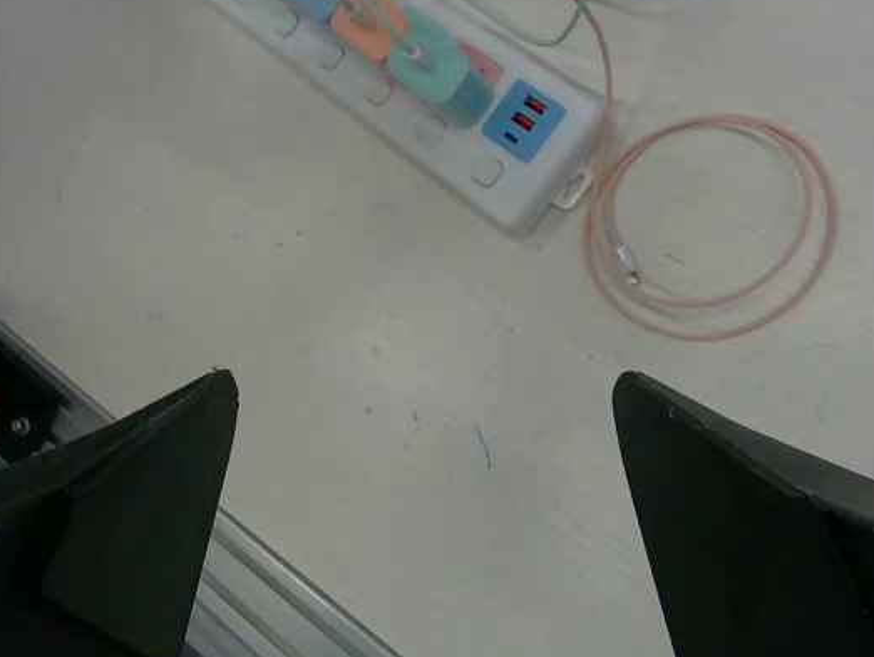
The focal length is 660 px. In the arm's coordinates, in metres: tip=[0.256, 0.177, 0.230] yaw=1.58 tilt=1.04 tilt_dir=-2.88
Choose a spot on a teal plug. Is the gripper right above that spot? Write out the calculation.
Teal plug: pixel (444, 79)
Spot straight below the gripper: (593, 381)
Error right in the picture ≈ -0.053 m
Error up in the picture ≈ 0.143 m
Picture right, in the arm's axes = (cos(yaw), sin(yaw)) = (cos(1.58), sin(1.58)) = (-0.009, 1.000)
Picture up, in the arm's axes = (-sin(yaw), cos(yaw)) = (-1.000, -0.009)
Move = error right × picture right + error up × picture up = -0.053 × (-0.009, 1.000) + 0.143 × (-1.000, -0.009) = (-0.143, -0.054) m
Goal = tip + move = (0.256, 0.177) + (-0.143, -0.054) = (0.113, 0.123) m
Distance to move = √((-0.143)² + (-0.054)²) = 0.153 m
Lined up (within 0.02 m)? 0.153 ≥ 0.02, so no
